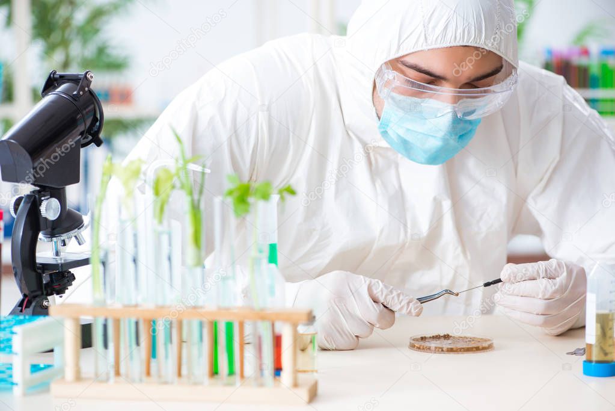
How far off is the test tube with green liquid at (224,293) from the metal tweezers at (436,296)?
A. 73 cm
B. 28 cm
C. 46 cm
B. 28 cm
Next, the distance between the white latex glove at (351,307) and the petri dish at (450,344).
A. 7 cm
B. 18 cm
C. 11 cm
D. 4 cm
C. 11 cm
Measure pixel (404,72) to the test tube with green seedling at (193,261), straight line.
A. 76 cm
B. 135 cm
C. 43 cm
C. 43 cm
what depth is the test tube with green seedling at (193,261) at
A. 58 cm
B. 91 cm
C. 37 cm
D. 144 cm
B. 91 cm
